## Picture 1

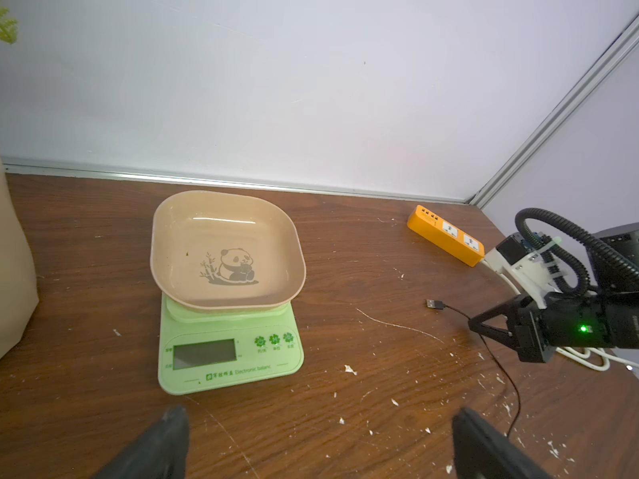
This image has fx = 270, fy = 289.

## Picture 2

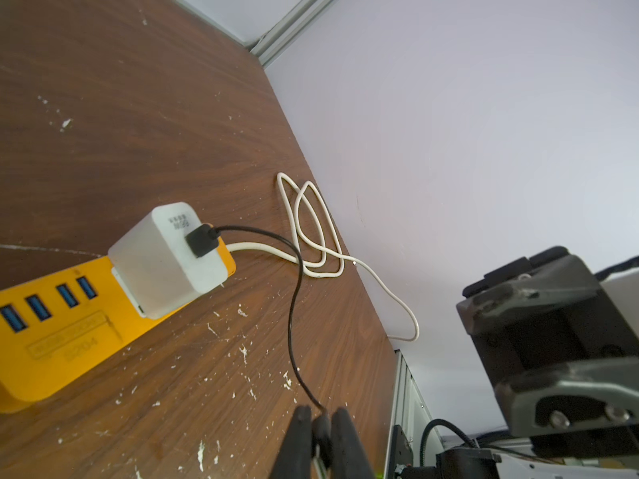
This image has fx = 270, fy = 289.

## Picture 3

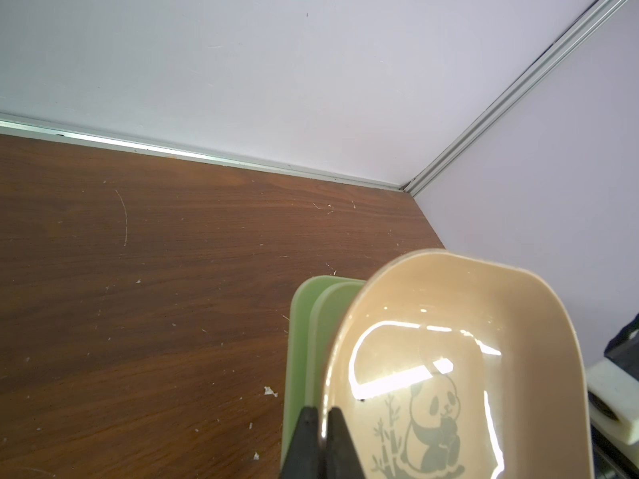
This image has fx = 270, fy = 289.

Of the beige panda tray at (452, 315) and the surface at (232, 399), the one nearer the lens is the beige panda tray at (452, 315).
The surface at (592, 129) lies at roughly 548 mm from the camera.
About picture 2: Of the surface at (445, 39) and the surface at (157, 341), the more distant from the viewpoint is the surface at (445, 39).
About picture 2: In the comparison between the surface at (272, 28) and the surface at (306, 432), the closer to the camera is the surface at (306, 432).
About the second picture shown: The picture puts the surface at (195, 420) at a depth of 189 mm.
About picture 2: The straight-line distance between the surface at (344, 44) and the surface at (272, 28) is 149 mm.
